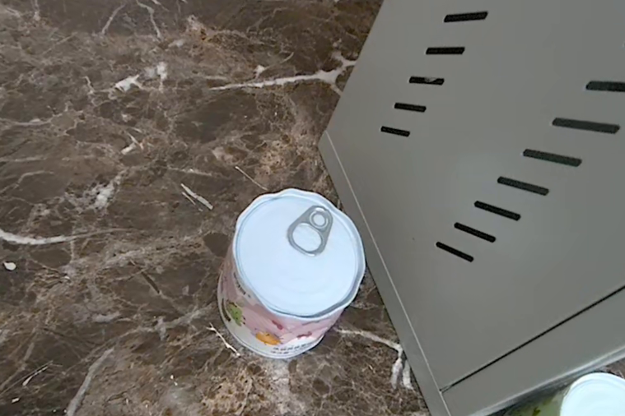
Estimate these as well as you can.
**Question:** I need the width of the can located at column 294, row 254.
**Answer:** 2.8 inches

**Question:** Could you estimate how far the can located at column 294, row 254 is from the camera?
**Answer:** 11.8 inches

